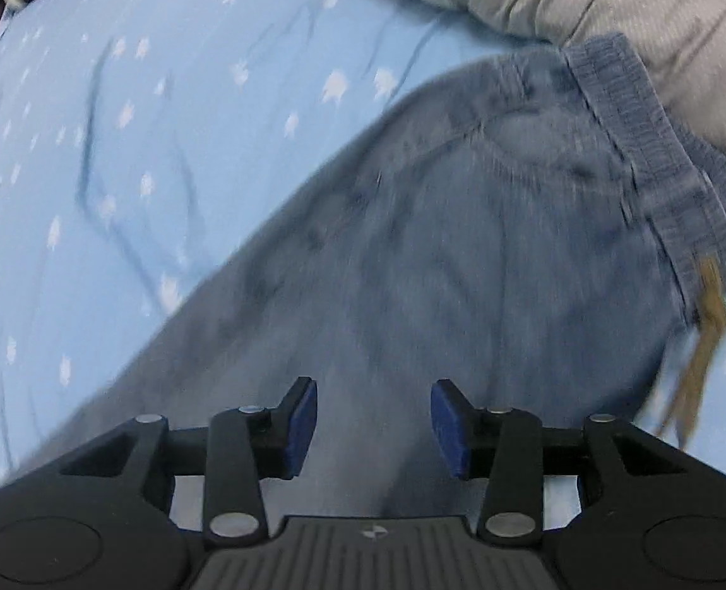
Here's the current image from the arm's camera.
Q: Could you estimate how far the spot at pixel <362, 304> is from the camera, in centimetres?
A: About 27.4 centimetres
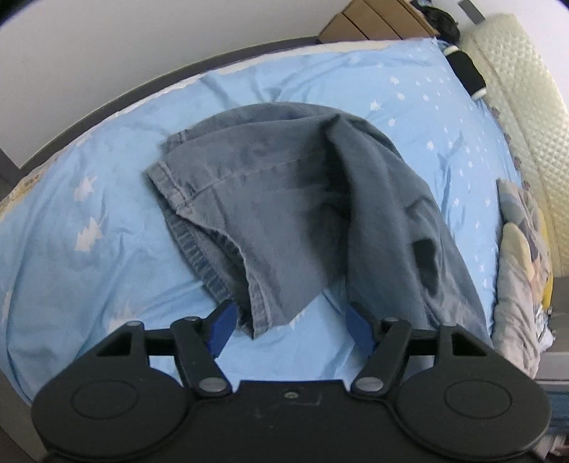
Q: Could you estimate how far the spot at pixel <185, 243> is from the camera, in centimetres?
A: About 24.4 centimetres
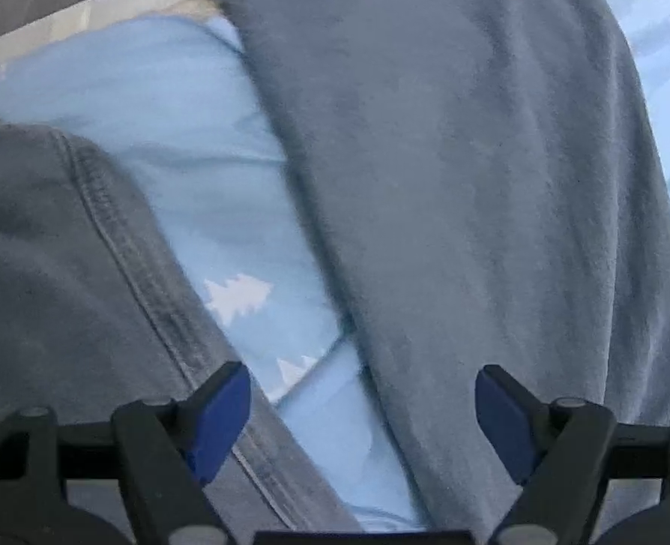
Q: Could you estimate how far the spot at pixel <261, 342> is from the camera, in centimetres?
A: About 24.0 centimetres
